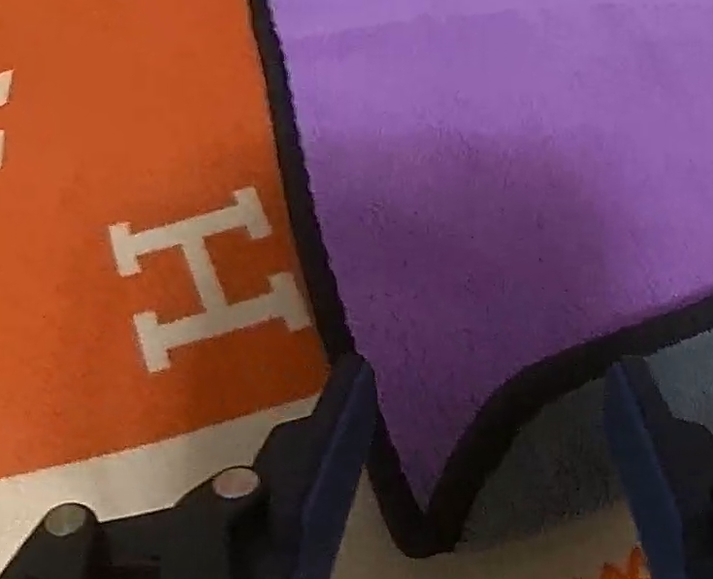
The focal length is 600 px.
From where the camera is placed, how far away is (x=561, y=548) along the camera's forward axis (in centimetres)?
13.3

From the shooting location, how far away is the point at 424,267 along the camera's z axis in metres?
0.158

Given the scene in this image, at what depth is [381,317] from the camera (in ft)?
0.499

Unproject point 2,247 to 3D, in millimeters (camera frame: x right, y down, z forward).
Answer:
(-110, -9, 161)

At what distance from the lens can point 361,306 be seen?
0.153 meters

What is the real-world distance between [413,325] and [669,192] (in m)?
0.096

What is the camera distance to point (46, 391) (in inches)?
5.72

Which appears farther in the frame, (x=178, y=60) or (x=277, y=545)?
(x=178, y=60)

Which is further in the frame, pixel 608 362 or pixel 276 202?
pixel 276 202

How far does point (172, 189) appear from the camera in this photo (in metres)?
0.170

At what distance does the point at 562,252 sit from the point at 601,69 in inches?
3.14

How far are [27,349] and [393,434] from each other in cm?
10.3

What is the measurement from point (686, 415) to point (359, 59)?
5.72 inches

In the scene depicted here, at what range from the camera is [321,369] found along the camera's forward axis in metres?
0.151

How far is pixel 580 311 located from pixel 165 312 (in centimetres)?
11.2

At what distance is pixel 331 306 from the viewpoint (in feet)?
0.504

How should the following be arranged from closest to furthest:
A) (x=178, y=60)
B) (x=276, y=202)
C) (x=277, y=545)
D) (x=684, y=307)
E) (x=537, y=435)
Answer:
(x=277, y=545) → (x=537, y=435) → (x=684, y=307) → (x=276, y=202) → (x=178, y=60)

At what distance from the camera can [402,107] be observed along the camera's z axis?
0.585 ft

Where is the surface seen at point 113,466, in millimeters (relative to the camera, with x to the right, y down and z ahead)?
(-63, 45, 139)

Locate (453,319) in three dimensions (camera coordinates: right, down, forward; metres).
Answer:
(0.025, 0.008, 0.152)

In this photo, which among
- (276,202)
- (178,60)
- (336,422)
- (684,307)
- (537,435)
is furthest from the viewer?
(178,60)

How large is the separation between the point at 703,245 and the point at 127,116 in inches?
7.44

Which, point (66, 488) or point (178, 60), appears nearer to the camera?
point (66, 488)
